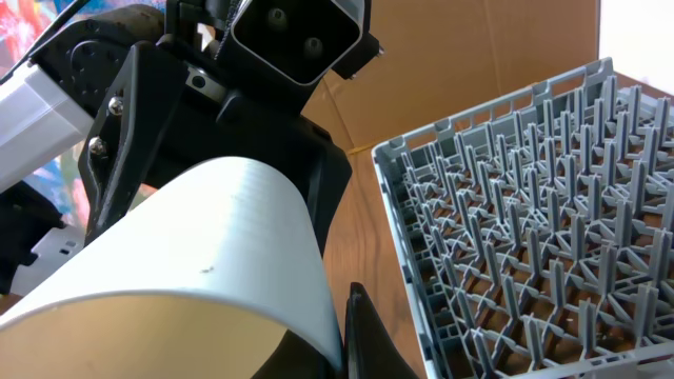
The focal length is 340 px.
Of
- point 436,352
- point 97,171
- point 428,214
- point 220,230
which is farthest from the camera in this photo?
point 428,214

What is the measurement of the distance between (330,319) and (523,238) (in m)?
0.505

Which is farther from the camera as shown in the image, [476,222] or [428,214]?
[428,214]

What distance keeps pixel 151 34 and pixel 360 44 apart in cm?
14.9

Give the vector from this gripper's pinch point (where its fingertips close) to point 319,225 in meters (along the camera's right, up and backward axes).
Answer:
(-0.006, 0.018, -0.059)

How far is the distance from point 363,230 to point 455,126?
0.905ft

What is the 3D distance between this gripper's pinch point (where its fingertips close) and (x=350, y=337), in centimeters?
3.1

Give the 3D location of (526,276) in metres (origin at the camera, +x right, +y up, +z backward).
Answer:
(0.260, -0.119, -0.458)

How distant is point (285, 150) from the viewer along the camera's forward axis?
0.169 metres

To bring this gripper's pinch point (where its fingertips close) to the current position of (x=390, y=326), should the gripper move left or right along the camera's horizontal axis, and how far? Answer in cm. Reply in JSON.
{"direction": "right", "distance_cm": 8.1}

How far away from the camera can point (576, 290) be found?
1.367 ft

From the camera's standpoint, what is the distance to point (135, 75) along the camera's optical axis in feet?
0.396

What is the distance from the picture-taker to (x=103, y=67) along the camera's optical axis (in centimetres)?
20.5

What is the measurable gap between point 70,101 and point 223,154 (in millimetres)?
138

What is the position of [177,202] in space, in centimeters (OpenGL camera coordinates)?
(-4.3, -0.4, -9.3)

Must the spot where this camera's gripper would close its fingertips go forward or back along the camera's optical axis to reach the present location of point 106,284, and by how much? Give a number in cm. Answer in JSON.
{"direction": "back", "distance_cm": 3.5}

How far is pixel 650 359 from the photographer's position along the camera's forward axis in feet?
0.895

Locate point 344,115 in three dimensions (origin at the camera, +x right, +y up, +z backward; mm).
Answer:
(28, 184, -865)

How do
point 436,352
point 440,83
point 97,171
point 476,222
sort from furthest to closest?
point 440,83
point 476,222
point 436,352
point 97,171

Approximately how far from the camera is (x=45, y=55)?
20.5 cm

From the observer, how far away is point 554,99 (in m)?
0.644

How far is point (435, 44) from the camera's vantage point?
0.768m

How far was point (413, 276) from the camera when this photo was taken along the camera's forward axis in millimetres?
460

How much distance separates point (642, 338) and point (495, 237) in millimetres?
200

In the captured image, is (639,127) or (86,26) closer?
(86,26)

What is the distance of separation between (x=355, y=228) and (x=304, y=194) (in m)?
0.519
